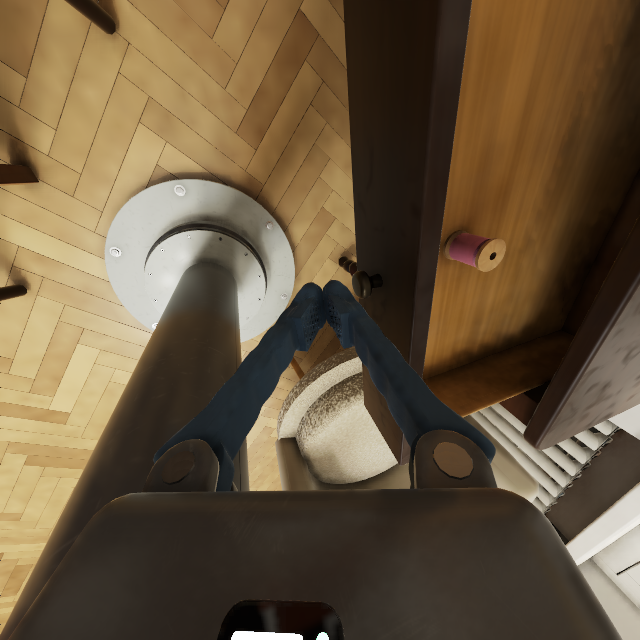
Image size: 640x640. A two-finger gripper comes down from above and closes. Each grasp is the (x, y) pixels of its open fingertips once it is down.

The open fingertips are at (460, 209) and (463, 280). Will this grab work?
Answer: Yes

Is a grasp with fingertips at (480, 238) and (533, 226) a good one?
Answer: No

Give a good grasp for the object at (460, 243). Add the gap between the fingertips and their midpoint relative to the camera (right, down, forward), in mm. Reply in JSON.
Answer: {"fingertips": [[451, 272], [477, 220]], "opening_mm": 49, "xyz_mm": [136, -69, 230]}

